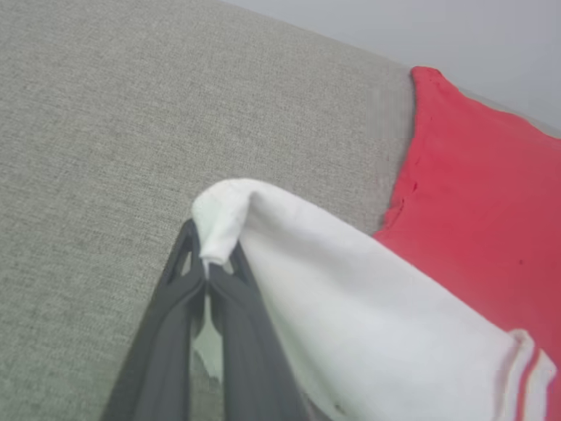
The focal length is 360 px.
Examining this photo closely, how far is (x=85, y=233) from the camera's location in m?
0.14

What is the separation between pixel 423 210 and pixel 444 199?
0.03 m

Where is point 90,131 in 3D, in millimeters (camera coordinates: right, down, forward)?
(-99, -42, 173)

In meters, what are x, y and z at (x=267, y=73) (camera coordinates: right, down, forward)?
(-0.010, -0.103, 0.267)

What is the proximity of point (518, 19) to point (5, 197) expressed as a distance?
0.64 m

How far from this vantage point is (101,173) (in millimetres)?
160

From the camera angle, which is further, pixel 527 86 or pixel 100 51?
pixel 527 86

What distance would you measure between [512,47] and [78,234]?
632mm

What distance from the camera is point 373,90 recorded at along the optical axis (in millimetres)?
312

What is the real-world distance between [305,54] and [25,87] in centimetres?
23.1

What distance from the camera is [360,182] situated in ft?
0.73

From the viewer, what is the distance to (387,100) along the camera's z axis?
12.07 inches

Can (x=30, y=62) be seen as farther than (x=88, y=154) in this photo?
Yes

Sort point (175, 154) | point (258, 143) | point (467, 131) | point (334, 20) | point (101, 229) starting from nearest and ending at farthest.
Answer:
1. point (101, 229)
2. point (175, 154)
3. point (258, 143)
4. point (467, 131)
5. point (334, 20)

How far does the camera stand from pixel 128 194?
159 millimetres

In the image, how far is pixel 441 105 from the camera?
330 millimetres

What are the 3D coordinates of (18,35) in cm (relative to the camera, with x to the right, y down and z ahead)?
(-16.6, -11.2, 20.0)

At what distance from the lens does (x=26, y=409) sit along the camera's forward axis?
104mm

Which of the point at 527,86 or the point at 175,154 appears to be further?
the point at 527,86

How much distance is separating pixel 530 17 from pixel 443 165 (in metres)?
0.41

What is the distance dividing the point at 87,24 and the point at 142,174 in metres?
0.15

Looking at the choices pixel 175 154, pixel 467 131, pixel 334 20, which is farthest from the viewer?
pixel 334 20

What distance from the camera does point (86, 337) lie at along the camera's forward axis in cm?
12.2
